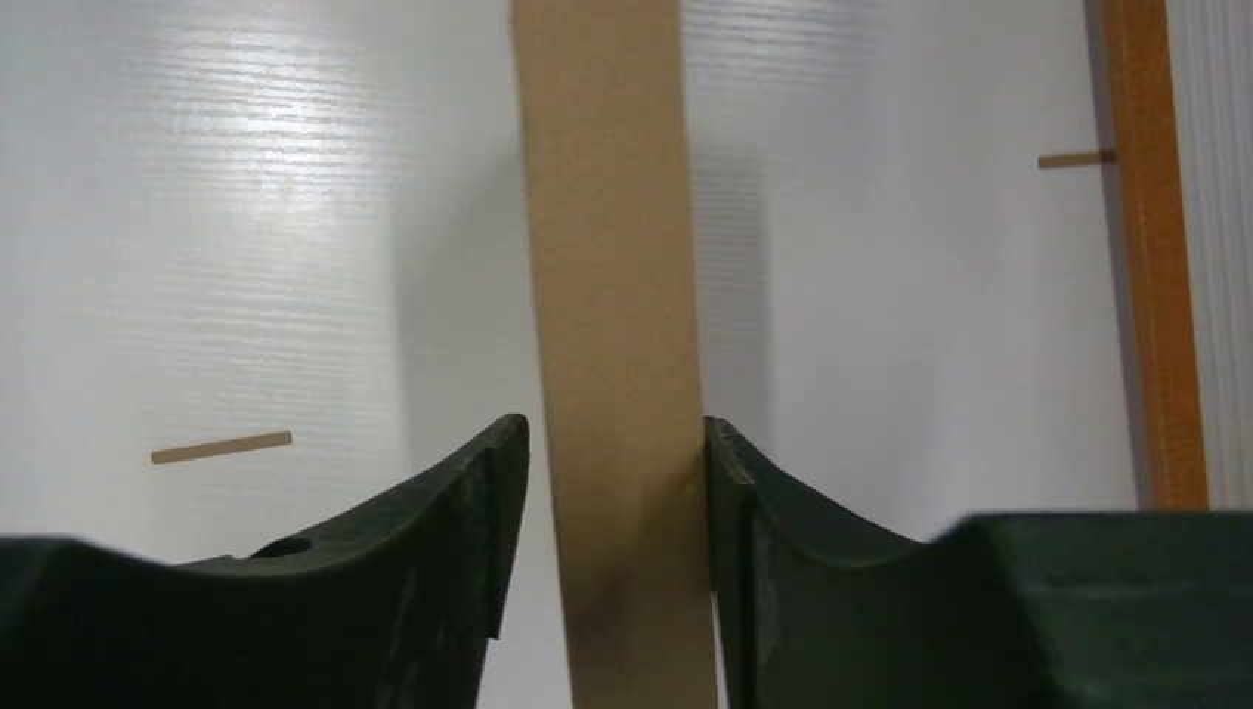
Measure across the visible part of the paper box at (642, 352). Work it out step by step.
Real size: about 3.0 cm
Edges: (542, 359), (698, 349)
Size in the image = sqrt((698 - 542)^2 + (359 - 349)^2) = 156 px
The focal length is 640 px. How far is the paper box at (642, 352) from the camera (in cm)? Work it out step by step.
Distance from the camera = focal length * real size / size in the image = 640 * 3.0 / 156 = 12.3 cm
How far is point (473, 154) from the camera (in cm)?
23.9
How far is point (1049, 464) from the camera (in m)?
0.287
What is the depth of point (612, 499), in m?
0.125
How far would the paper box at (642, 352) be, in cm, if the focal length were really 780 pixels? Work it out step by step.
Distance from the camera = focal length * real size / size in the image = 780 * 3.0 / 156 = 15.0 cm
